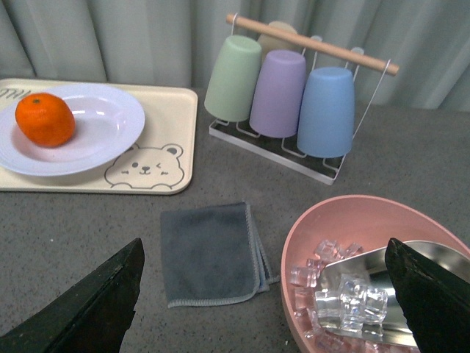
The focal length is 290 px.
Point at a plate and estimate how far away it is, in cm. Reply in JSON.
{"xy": [110, 117], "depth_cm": 51.8}
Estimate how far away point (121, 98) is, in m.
0.51
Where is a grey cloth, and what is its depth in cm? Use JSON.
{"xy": [214, 261], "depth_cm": 34.8}
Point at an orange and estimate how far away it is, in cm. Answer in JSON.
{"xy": [45, 118], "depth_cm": 41.4}
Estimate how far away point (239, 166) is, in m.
0.47
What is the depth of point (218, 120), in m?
0.53
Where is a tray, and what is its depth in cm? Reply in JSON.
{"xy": [165, 143], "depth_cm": 49.2}
